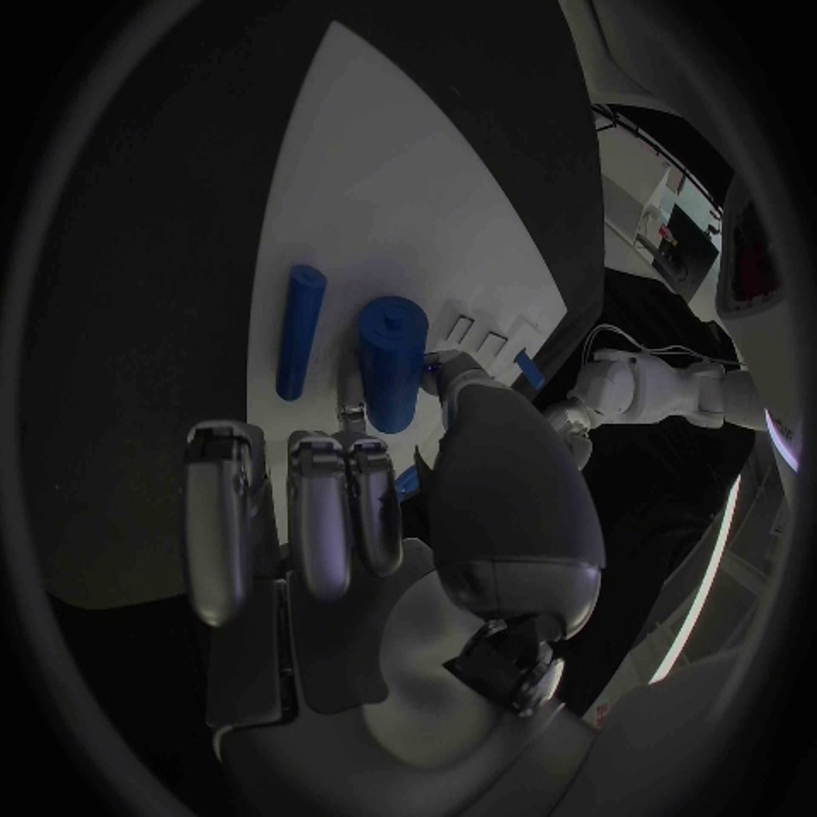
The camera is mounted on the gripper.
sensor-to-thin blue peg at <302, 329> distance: 3 inches
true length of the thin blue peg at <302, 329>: 2 inches
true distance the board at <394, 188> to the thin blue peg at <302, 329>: 2 inches
